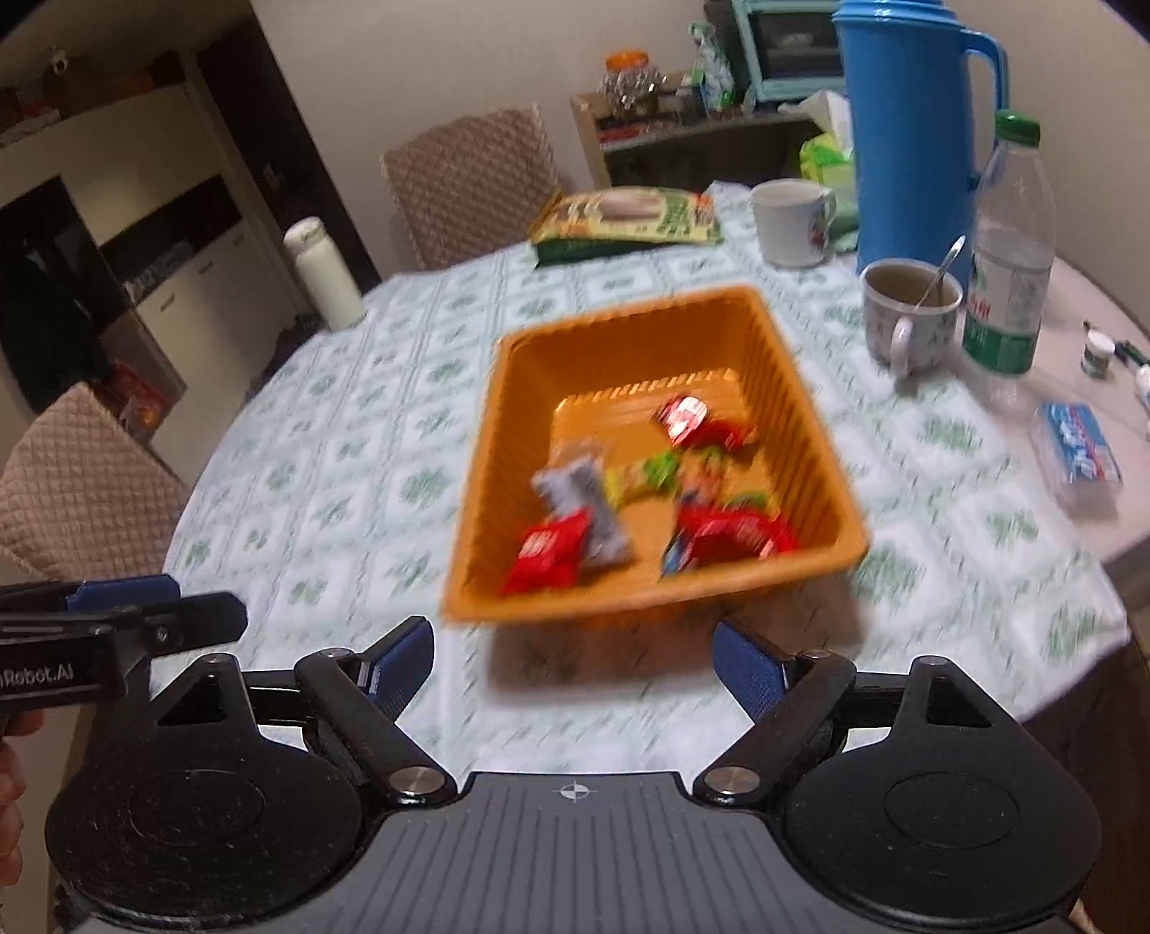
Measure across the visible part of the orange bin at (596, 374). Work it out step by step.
Actual size ≈ 21.0 cm
Edge pixels: (466, 494), (821, 423)
Apparent size = √((821 - 466)² + (494 - 423)²) = 362 px
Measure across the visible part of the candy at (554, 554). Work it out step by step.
Actual size ≈ 3.4 cm
Edge pixels: (521, 546), (579, 561)
Apparent size = √((579 - 521)² + (561 - 546)²) = 60 px
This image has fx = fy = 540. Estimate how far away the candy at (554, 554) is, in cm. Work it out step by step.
Depth = focal length × actual size / apparent size = 540 × 3.4 / 60 = 30.6 cm
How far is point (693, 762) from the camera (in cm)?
23.7
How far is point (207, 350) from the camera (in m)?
2.123
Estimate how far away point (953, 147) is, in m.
0.296
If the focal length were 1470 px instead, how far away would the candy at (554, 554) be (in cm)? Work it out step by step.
Depth = focal length × actual size / apparent size = 1470 × 3.4 / 60 = 83.3 cm
